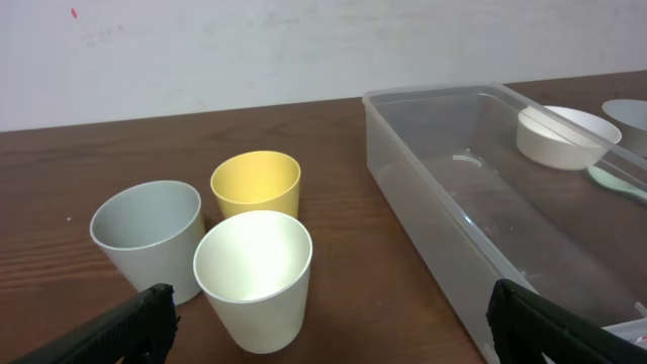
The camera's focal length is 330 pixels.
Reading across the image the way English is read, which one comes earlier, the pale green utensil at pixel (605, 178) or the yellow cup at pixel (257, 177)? the yellow cup
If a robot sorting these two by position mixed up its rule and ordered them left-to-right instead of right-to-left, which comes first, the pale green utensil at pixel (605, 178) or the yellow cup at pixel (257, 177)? the yellow cup
